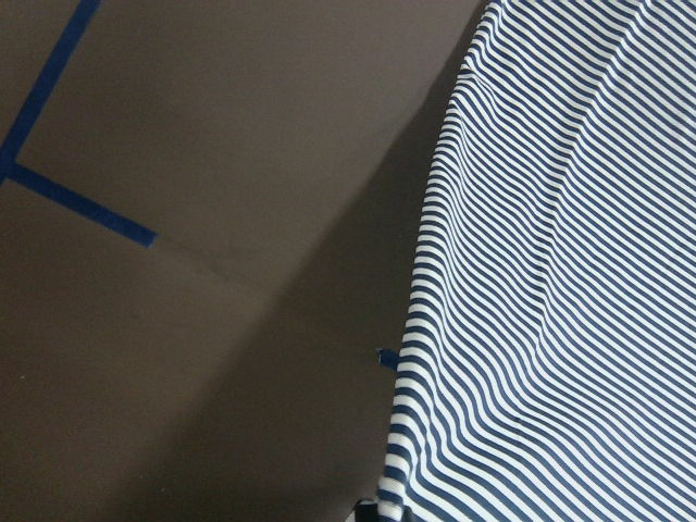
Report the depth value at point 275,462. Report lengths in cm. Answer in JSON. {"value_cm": 30.7}
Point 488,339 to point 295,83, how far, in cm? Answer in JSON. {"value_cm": 20.1}
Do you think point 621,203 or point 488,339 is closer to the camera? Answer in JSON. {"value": "point 488,339"}
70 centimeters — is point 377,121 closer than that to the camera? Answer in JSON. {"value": true}
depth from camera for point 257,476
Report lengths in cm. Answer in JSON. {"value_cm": 30.4}
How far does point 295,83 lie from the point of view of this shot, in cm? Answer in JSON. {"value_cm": 32.8}
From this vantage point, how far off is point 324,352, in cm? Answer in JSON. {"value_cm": 31.7}
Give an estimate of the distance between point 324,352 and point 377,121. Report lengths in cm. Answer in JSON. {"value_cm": 15.6}
